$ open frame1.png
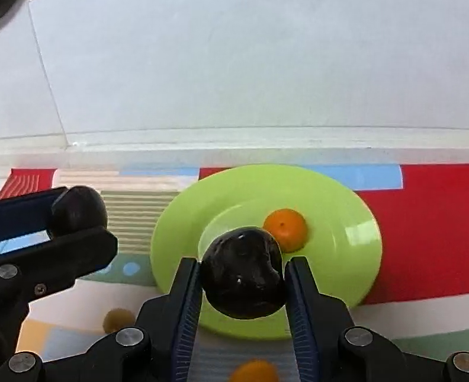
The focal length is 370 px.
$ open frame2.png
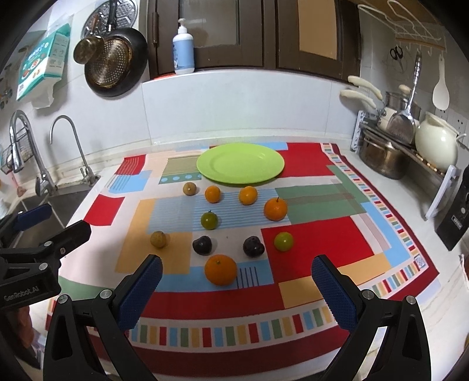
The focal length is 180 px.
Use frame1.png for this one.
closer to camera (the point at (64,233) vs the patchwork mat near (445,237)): The point at (64,233)
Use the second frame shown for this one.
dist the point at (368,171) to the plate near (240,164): 41 cm
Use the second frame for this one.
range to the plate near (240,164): 46 cm
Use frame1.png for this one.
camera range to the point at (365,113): 39 cm
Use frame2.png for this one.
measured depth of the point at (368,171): 46 cm
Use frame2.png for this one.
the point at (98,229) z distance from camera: 29 cm
